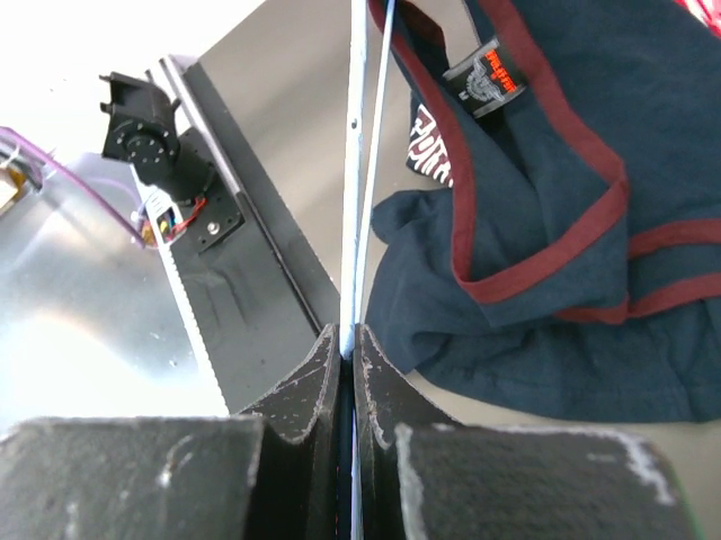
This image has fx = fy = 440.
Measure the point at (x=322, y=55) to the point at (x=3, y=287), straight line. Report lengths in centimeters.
around 58.9 cm
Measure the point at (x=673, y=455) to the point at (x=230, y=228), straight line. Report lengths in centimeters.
around 45.4 cm
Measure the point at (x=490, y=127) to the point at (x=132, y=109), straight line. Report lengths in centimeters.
around 33.8 cm
